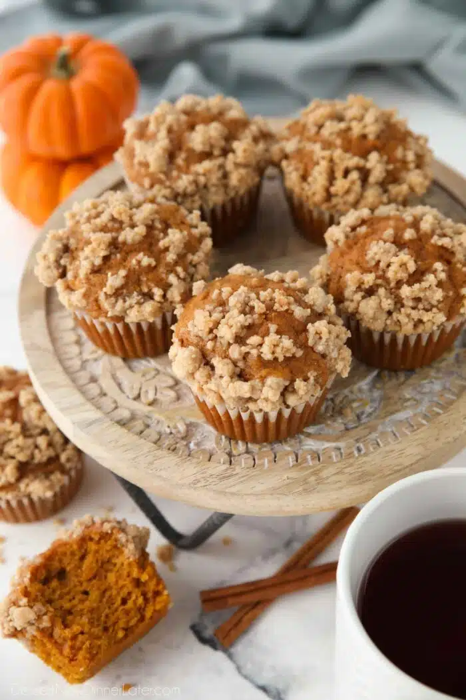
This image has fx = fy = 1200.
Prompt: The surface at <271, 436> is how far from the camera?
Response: 49.8 centimetres

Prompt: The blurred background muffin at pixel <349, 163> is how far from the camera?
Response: 55.4 centimetres

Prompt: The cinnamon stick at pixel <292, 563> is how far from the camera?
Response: 56.6 centimetres

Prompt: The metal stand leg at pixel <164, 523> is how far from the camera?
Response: 56.0 centimetres

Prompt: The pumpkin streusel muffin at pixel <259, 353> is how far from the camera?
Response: 47.8 centimetres

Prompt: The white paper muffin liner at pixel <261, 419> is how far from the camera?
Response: 48.4 centimetres

